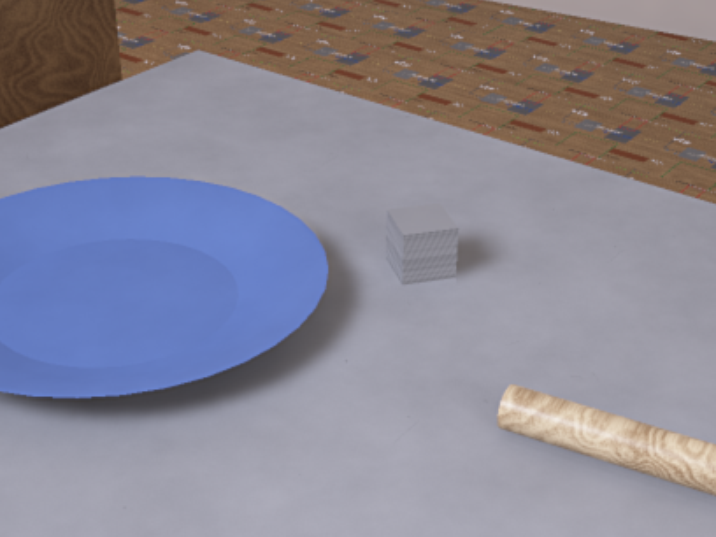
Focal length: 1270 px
<question>If I'm looking through this camera, how far away is the surface at [683, 485] in cm?</question>
<answer>Roughly 63.6 cm.</answer>
<question>How far from the camera would you say the plate at [104, 286] is in cm?</question>
<answer>The camera is 80.4 cm from the plate at [104, 286].</answer>
<question>From where this photo was taken, how far away is the surface at [21, 213] in cm?</question>
<answer>Approximately 86.1 cm.</answer>
<question>Out of the surface at [550, 144] and the surface at [221, 160], which one is the farther away?</question>
<answer>That would be the surface at [550, 144].</answer>
<question>How much distance separates the camera from the surface at [513, 432] in cm?</question>
<answer>That's 67.5 cm.</answer>
<question>Looking at this photo, what's the depth of the surface at [200, 127] in cm?</question>
<answer>Looks like 103.1 cm.</answer>
<question>Camera distance of the surface at [183, 441] in cm?</question>
<answer>Estimated at 67.4 cm.</answer>
